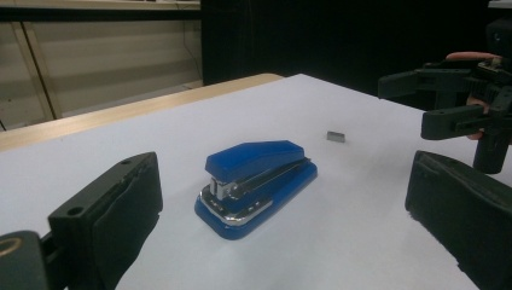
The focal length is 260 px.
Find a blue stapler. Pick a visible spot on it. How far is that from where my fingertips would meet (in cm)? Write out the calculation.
Where the fingertips would meet: at (278, 162), depth ≈ 11.4 cm
Blue stapler: at (260, 172), depth ≈ 22.4 cm
Ahead = object depth - fingertip depth = 22.4 - 11.4 = 11.0 cm
Right of the fingertips ≈ -0.6 cm
Down from the fingertips ≈ 1.6 cm
Total distance = √(ahead² + right² + down²) = √(11.0² + (-0.6)² + 1.6²) = 11.1 cm
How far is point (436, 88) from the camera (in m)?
0.269
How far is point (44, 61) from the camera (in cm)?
114.3
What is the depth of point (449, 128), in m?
0.203
